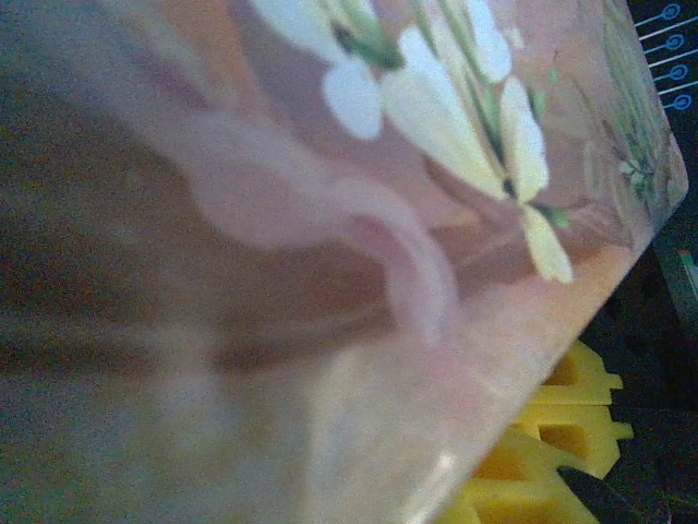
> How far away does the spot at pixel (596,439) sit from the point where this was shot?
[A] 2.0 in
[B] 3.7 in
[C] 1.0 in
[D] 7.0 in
[B]
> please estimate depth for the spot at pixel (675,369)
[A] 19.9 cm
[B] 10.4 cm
[B]
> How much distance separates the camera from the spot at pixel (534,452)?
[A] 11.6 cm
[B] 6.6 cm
[B]
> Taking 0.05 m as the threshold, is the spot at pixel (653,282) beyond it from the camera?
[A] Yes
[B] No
[A]
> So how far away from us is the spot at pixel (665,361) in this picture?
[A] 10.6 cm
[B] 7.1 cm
[A]
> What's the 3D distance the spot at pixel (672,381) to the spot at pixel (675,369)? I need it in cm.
0.3 cm
